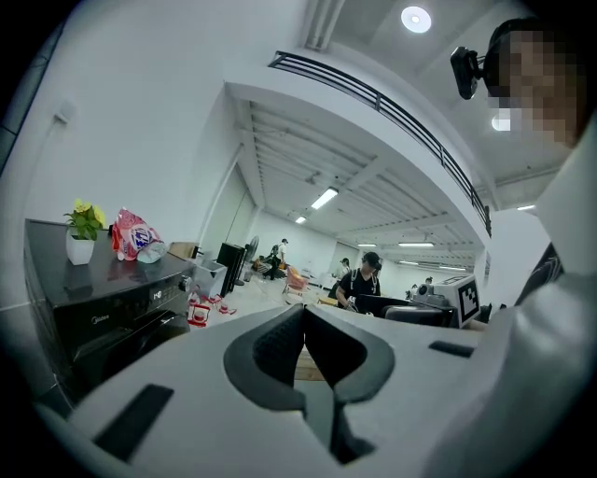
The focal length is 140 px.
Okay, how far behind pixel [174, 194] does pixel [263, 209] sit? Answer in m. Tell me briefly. About 4.25 metres.
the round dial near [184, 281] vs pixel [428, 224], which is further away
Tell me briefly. Pixel [428, 224], by depth.
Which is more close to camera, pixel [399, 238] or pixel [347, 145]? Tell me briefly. Pretty sure it's pixel [347, 145].
